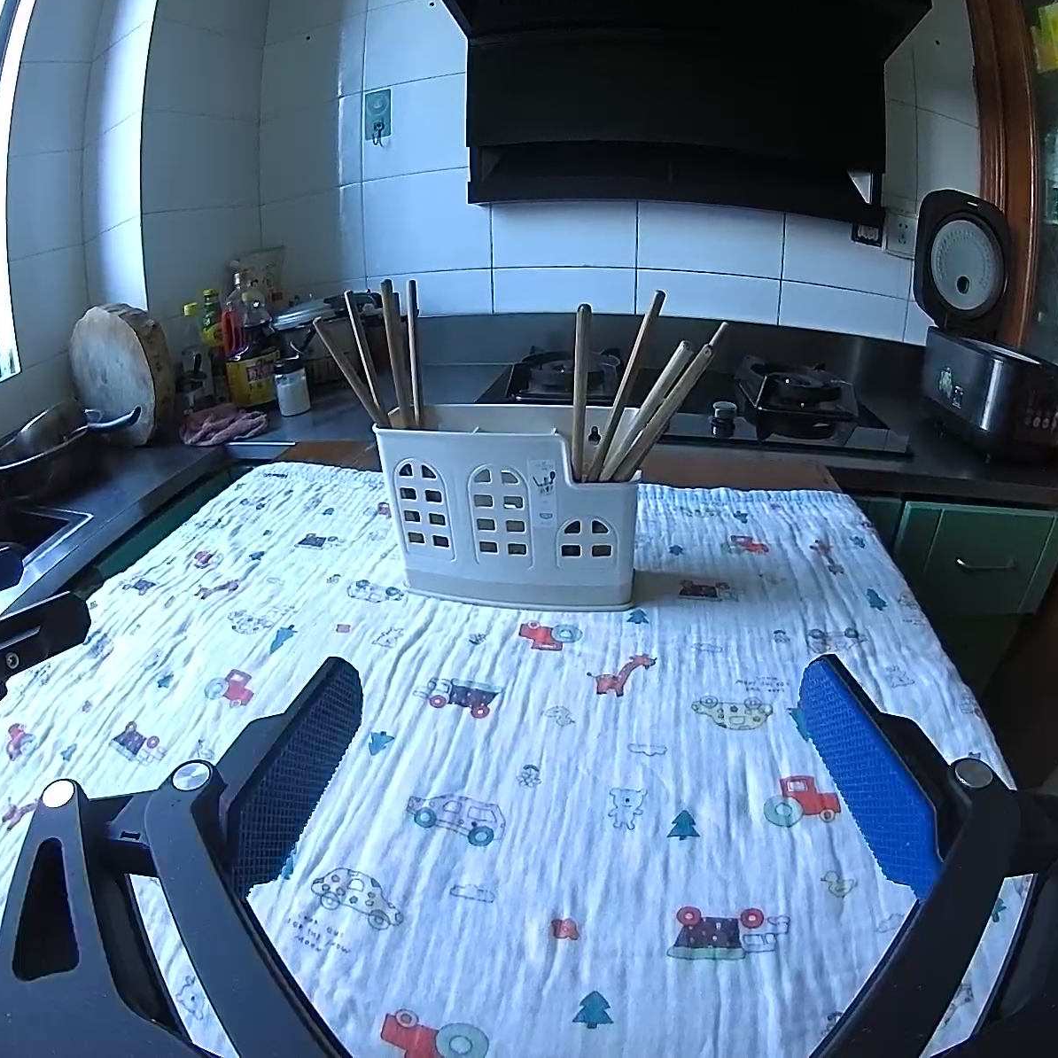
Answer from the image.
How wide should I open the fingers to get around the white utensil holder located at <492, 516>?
185 millimeters

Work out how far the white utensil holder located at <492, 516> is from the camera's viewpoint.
387 millimeters

